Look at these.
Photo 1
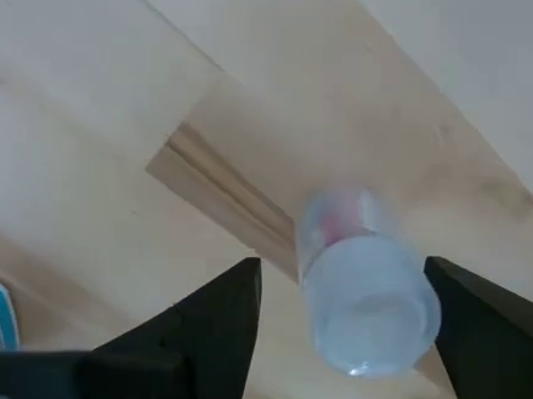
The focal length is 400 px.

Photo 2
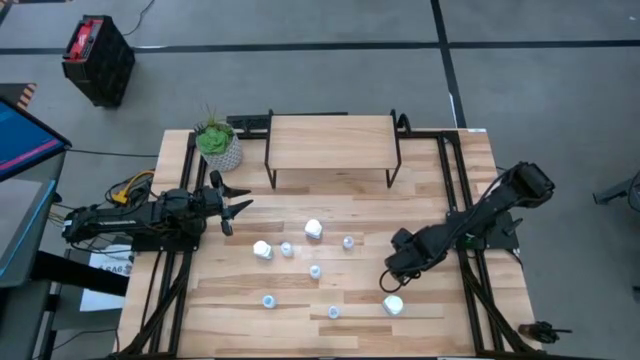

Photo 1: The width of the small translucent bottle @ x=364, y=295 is 0.03 m.
